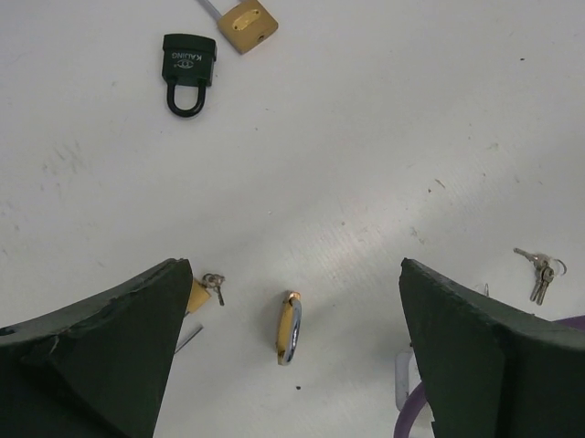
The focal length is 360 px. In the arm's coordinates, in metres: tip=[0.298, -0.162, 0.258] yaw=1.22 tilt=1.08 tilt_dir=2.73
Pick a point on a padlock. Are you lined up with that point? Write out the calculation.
Padlock: at (189, 54)
Going straight down, the gripper lands at: (272, 283)
Gap right in the image ~ -0.094 m
Gap up in the image ~ 0.243 m
Image right, in the arm's axes = (cos(yaw), sin(yaw)) = (cos(1.22), sin(1.22)) = (0.344, 0.939)
Image up, in the arm's axes = (-sin(yaw), cos(yaw)) = (-0.939, 0.344)
Move = gap right * image right + gap up * image up = -0.094 * (0.344, 0.939) + 0.243 * (-0.939, 0.344) = (-0.261, -0.005) m
Goal = tip + move = (0.298, -0.162) + (-0.261, -0.005) = (0.037, -0.167) m
Length of the move = sqrt((-0.261)**2 + (-0.005)**2) = 0.261 m
Lined up (within 0.02 m)? 0.261 >= 0.02, so no
